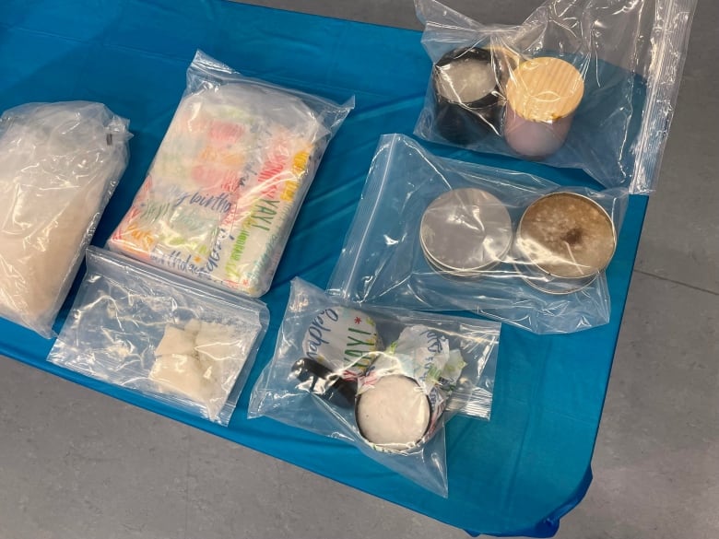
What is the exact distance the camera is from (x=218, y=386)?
88 cm

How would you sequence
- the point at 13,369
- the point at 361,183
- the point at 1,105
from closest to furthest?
the point at 361,183
the point at 1,105
the point at 13,369

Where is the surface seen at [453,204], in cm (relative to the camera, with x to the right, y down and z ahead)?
(14, -10, 81)

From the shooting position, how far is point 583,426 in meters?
0.79

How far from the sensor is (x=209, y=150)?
36.7 inches

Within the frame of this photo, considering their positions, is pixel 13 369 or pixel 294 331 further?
pixel 13 369

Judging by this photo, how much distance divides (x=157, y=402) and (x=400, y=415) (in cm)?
45

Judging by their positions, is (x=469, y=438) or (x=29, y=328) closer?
(x=469, y=438)

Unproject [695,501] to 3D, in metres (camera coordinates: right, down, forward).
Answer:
(0.71, 0.49, 1.14)

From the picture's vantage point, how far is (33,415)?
139cm

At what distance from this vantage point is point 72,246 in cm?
95

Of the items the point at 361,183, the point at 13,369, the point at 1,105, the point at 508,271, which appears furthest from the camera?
the point at 13,369

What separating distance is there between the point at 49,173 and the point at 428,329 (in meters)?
0.71

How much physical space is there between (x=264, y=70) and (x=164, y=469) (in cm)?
96

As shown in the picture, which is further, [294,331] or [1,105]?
[1,105]

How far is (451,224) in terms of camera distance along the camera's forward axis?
2.62ft

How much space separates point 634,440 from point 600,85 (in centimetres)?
77

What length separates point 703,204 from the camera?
1240 mm

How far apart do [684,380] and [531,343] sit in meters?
0.58

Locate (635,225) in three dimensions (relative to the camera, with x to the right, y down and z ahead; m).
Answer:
(0.43, -0.07, 0.84)

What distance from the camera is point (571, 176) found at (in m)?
0.88

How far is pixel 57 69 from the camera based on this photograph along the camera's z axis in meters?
1.14

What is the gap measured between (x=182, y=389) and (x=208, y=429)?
0.08 m
